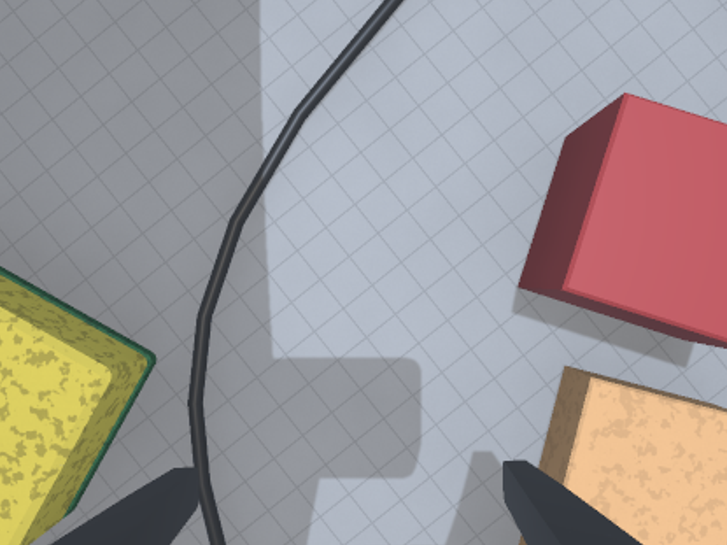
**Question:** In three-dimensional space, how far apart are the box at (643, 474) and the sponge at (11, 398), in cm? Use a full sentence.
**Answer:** The straight-line distance between the box at (643, 474) and the sponge at (11, 398) is 17.3 centimeters.

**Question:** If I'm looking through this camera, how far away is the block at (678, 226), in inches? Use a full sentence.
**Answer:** Relative to the camera, the block at (678, 226) sits at a depth of 4.8 inches.

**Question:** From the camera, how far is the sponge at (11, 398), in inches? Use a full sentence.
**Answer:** The distance from the camera to the sponge at (11, 398) is 5.3 inches.

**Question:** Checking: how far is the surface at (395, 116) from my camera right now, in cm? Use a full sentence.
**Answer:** The z-distance from the camera to the surface at (395, 116) is 16.5 centimeters.

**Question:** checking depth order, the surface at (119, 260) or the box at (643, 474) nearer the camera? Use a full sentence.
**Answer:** Between the box at (643, 474) and the surface at (119, 260), the nearer to the camera turns out to be the box at (643, 474).

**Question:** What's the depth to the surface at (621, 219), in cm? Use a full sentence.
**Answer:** Relative to the camera, the surface at (621, 219) sits at a depth of 12.2 centimeters.

